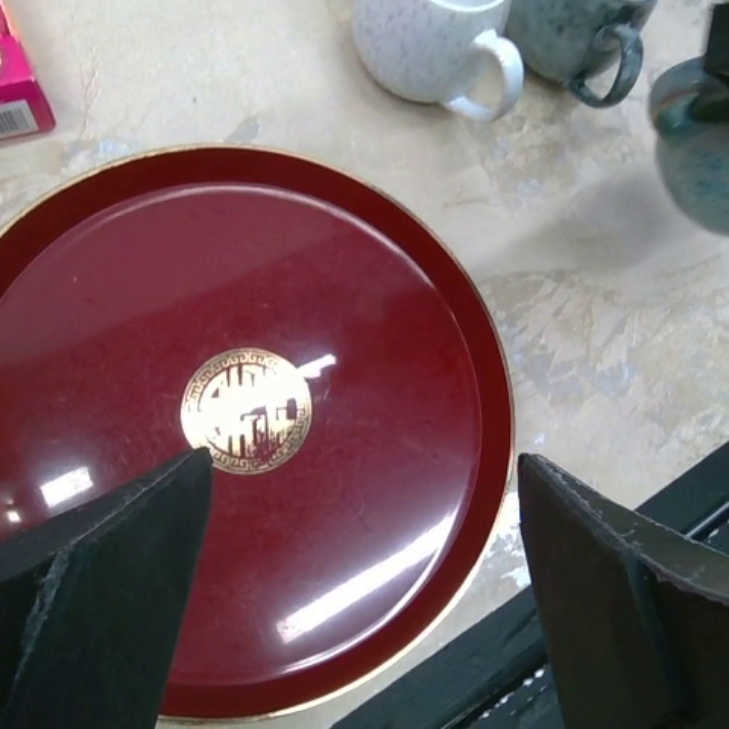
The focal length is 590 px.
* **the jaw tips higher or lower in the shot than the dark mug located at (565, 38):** lower
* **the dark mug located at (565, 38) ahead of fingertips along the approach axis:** 13.7in
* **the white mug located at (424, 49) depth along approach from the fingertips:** 11.6in
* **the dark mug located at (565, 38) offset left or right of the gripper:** right 4.9in
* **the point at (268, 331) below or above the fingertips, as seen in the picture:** above
